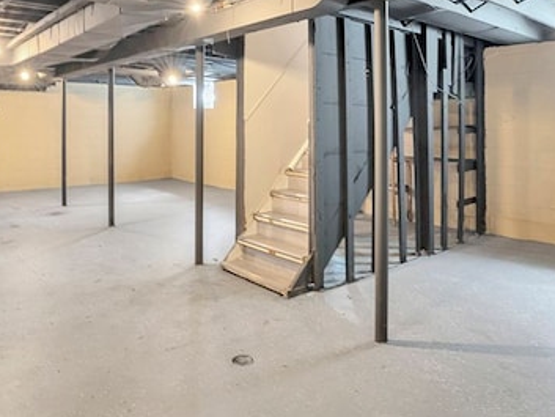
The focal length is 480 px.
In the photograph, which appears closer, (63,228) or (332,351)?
(332,351)

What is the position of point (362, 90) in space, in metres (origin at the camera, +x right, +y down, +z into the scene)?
(0.69, -0.98, 3.89)

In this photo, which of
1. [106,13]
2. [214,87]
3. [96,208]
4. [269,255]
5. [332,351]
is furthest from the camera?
[214,87]

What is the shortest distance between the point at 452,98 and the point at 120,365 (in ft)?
14.0

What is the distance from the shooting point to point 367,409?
87.3 inches

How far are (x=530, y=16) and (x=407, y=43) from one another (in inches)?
40.1

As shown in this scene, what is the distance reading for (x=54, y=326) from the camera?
3.02 m

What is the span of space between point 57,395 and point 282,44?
3371 mm

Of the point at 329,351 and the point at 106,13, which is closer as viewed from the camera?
the point at 329,351

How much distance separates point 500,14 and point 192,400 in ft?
13.4

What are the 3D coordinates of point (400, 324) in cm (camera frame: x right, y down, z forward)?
(76, 71, 311)

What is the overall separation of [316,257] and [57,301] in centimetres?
189

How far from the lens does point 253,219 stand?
4302 millimetres

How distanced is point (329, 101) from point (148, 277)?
2.03 metres

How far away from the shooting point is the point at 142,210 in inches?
275

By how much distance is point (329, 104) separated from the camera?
365 centimetres

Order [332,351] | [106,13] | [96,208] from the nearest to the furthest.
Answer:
1. [332,351]
2. [106,13]
3. [96,208]

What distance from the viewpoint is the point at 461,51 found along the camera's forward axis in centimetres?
489

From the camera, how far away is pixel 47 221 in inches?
244

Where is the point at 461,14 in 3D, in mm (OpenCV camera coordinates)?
(1504, -1595, 3839)

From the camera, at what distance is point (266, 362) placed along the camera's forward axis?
2.60 meters

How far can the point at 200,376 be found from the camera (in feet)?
8.02
